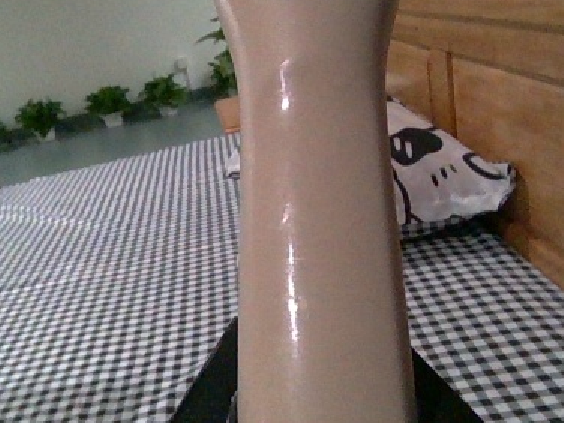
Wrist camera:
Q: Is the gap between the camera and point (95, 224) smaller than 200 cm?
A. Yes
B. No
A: A.
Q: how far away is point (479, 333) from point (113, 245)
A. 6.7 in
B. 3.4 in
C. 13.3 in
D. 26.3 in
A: D.
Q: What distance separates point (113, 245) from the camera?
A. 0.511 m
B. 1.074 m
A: B.
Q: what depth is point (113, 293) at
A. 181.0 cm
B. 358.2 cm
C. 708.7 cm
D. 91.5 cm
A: D.
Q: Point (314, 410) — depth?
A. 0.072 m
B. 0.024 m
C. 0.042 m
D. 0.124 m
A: A.
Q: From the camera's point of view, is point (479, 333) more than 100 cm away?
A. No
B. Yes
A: A.
